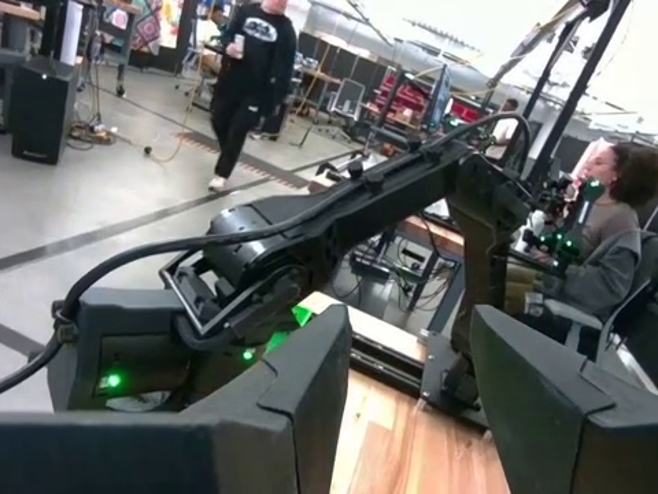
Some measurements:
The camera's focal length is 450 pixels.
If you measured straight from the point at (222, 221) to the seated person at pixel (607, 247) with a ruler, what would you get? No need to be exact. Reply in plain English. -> The distance separating the point at (222, 221) and the seated person at pixel (607, 247) is roughly 186 cm.
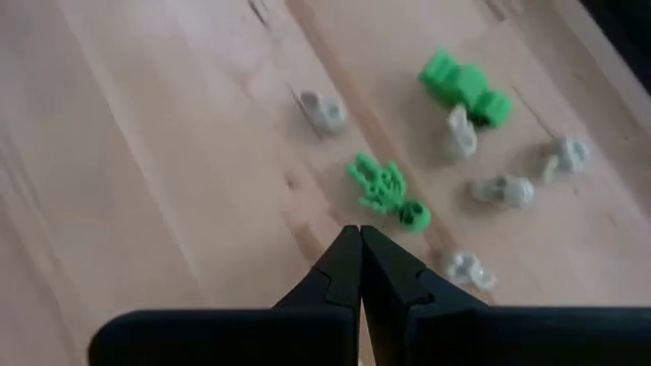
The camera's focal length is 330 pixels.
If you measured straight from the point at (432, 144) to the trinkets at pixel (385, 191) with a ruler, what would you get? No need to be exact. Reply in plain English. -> The distance separating the point at (432, 144) and the trinkets at pixel (385, 191) is roughly 3 cm.
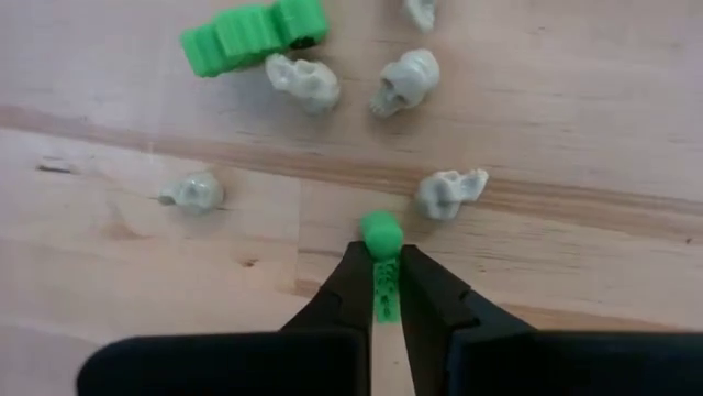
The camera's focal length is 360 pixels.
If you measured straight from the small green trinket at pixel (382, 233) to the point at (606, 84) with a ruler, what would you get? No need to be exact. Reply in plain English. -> The distance separating the small green trinket at pixel (382, 233) and the point at (606, 84) is roughly 7 cm.
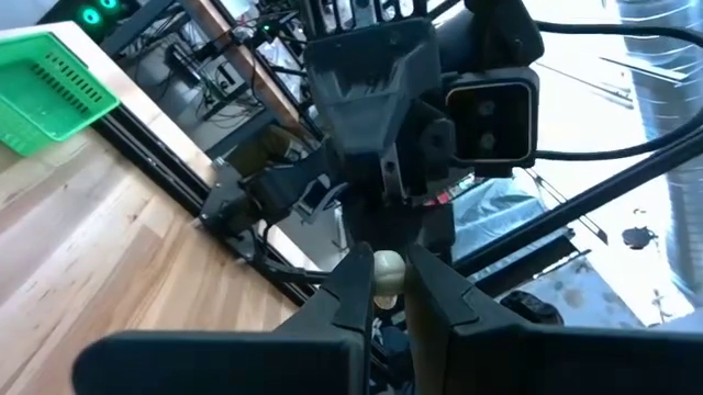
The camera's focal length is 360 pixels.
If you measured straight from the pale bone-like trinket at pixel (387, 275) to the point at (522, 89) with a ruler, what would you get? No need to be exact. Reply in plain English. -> The distance separating the pale bone-like trinket at pixel (387, 275) and the point at (522, 89) is roughly 16 cm.
